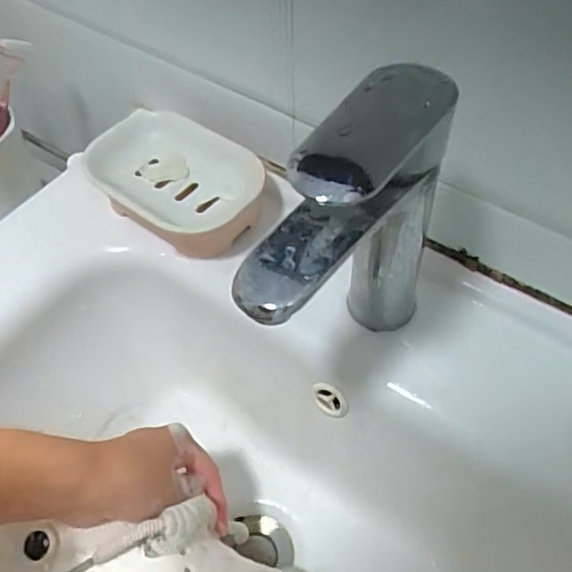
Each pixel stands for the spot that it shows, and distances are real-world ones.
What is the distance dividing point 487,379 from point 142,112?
356mm

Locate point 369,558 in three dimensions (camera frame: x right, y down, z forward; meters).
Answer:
(0.060, 0.195, 0.421)

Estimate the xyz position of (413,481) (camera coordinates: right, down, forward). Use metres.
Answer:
(0.088, 0.135, 0.408)

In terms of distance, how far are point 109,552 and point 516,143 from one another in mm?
459

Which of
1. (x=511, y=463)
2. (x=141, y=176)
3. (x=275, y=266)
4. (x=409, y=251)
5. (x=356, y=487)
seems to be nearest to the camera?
(x=275, y=266)

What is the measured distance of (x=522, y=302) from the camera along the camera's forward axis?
0.409 meters

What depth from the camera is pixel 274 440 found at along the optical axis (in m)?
0.473

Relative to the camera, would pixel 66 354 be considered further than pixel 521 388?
Yes

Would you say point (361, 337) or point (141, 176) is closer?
point (361, 337)

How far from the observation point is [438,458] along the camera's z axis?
39.8cm

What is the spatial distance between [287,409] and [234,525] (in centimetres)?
9.3

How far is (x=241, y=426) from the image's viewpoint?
488 mm

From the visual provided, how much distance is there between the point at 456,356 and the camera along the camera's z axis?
1.310 feet

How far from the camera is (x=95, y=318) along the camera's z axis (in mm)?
490

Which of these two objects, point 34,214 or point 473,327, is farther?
point 34,214

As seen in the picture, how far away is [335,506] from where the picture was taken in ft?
1.454

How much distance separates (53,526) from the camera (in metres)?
0.347

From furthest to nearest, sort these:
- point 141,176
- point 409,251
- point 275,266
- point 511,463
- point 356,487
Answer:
point 141,176, point 356,487, point 511,463, point 409,251, point 275,266

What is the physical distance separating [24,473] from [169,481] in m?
0.091

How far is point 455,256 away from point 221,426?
9.29 inches

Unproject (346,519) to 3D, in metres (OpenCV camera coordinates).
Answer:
(0.045, 0.173, 0.436)

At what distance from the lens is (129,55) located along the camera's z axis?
1.732 ft

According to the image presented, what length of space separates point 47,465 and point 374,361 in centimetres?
21.0
